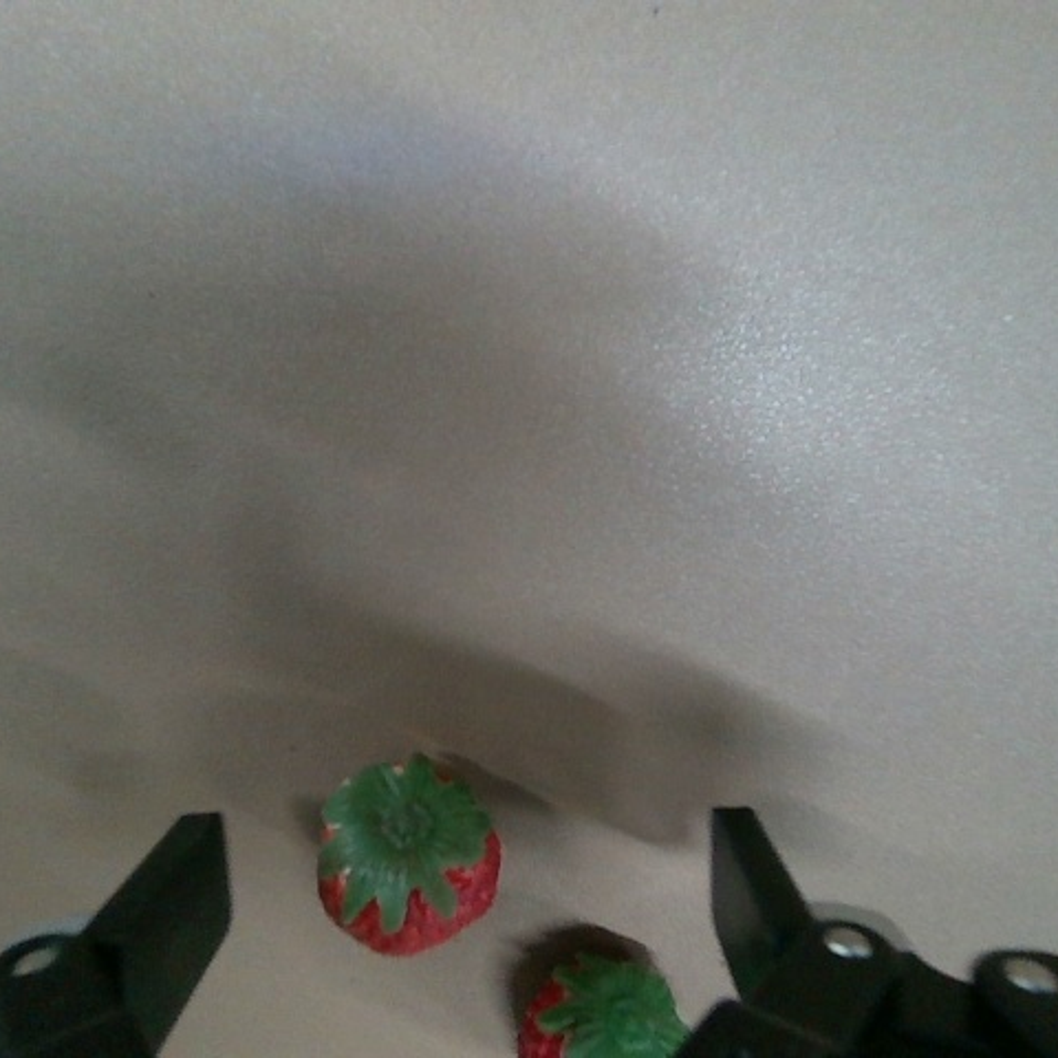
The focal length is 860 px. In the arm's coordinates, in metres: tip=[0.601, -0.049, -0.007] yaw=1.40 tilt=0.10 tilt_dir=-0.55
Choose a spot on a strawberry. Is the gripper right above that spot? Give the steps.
Strawberry: at (413, 849)
Spot straight below the gripper: (471, 842)
Offset right in the image ≈ -0.008 m
Offset up in the image ≈ 0.011 m
Image right, in the arm's axes = (cos(yaw), sin(yaw)) = (cos(1.40), sin(1.40)) = (0.170, 0.985)
Image up, in the arm's axes = (-sin(yaw), cos(yaw)) = (-0.985, 0.170)
Move = offset right × image right + offset up × image up = -0.008 × (0.170, 0.985) + 0.011 × (-0.985, 0.170) = (-0.012, -0.006) m
Target = tip + move = (0.601, -0.049) + (-0.012, -0.006) = (0.589, -0.055) m
Distance to move = √((-0.012)² + (-0.006)²) = 0.013 m
Lined up (within 0.02 m)? 0.013 < 0.02, so yes
